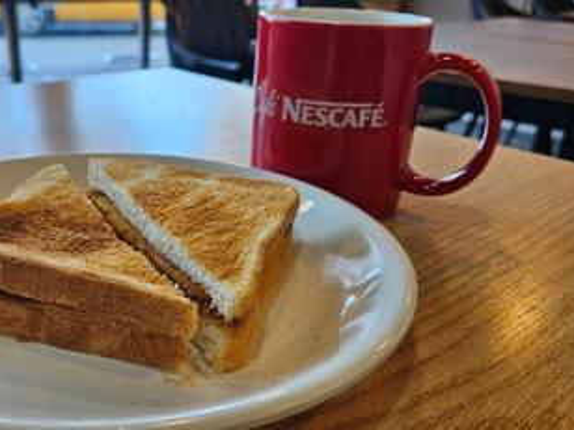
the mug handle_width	1.7 in
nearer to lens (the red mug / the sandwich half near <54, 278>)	the sandwich half
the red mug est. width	3.3 in
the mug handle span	2.4 in
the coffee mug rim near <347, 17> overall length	3.3 in
